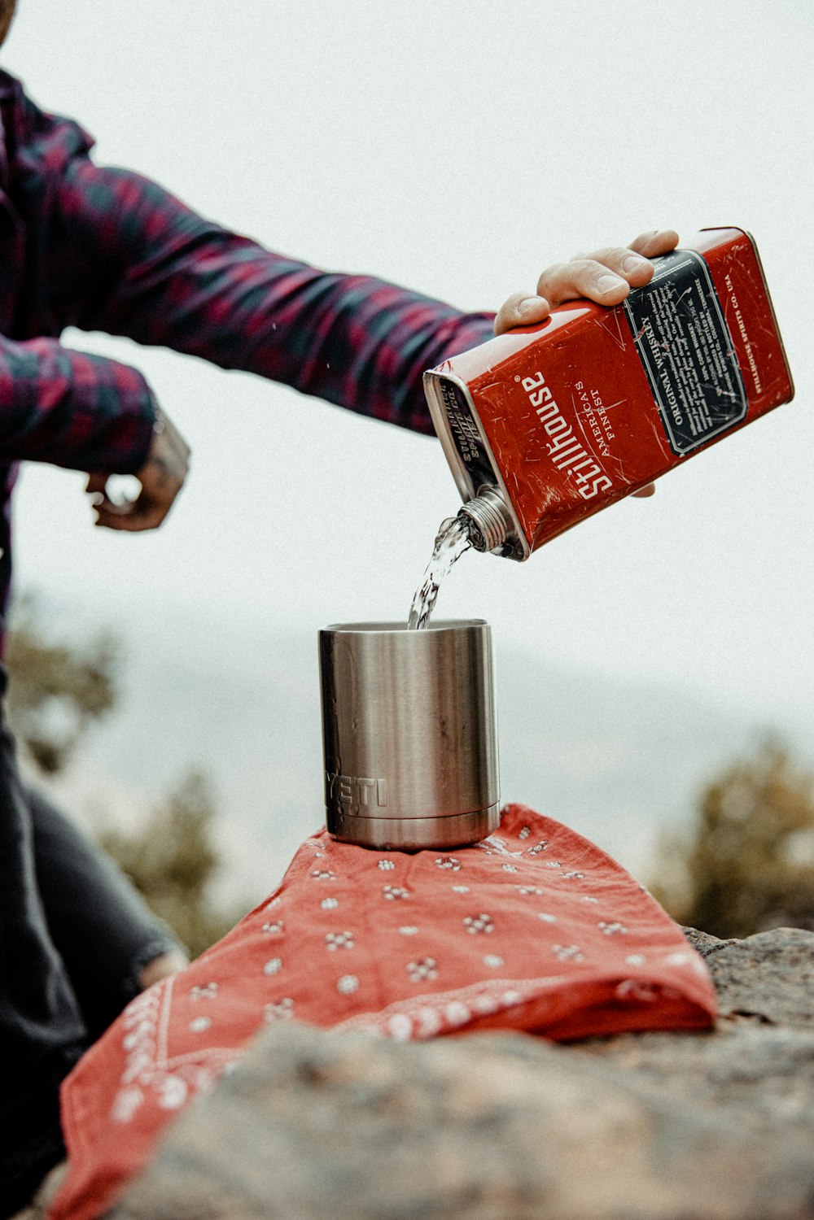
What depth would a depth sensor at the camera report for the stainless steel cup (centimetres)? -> 79.8 cm
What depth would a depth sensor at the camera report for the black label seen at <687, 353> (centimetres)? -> 82.7 cm
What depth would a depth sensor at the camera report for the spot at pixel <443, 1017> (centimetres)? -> 65.6 cm
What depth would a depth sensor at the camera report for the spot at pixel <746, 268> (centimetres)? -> 83.5 cm
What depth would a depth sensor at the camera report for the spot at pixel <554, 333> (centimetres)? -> 80.7 cm
